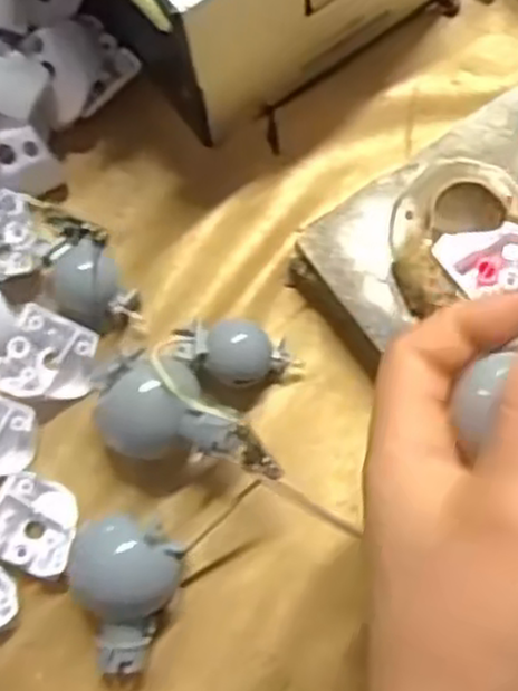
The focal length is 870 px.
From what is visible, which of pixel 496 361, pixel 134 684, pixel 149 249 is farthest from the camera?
pixel 149 249

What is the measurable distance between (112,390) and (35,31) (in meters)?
0.14

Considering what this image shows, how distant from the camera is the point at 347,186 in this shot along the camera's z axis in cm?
34.6

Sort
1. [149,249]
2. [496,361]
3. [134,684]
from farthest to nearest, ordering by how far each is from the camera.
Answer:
[149,249] → [134,684] → [496,361]

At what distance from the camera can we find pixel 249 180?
0.35 m

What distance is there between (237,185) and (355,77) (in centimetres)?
6.5

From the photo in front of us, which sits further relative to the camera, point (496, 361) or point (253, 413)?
point (253, 413)

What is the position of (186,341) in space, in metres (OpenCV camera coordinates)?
(-0.025, -0.001, 0.311)

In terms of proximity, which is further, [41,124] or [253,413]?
[41,124]

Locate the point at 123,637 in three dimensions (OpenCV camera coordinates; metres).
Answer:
(-0.045, 0.097, 0.282)

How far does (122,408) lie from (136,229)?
8.1 cm

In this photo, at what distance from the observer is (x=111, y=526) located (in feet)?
0.94

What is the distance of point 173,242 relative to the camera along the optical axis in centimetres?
34.2

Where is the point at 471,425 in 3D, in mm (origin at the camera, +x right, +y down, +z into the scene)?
(56, 21, 222)

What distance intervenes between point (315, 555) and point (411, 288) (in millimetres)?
100

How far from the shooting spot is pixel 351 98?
14.10 inches

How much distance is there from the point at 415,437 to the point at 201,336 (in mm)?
117

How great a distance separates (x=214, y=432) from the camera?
28.7 cm

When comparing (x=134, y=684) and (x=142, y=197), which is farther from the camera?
(x=142, y=197)

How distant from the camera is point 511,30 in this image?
1.184ft

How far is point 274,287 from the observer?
1.093ft

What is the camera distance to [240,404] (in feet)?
1.04

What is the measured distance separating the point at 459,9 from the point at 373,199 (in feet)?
0.35
